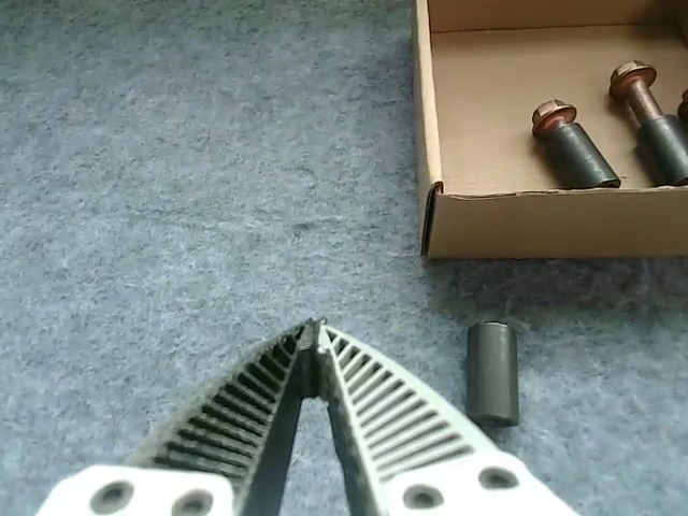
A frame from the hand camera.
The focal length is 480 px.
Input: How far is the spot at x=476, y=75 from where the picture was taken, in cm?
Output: 26.2 centimeters
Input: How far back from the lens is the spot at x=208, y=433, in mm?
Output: 89 millimeters
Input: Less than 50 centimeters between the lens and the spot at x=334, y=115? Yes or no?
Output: yes
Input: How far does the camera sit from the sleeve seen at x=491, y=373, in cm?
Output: 17.2 centimeters
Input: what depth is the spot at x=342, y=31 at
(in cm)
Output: 29.6 centimeters
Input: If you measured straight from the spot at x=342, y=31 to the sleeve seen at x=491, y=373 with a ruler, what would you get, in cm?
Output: 22.4 centimeters
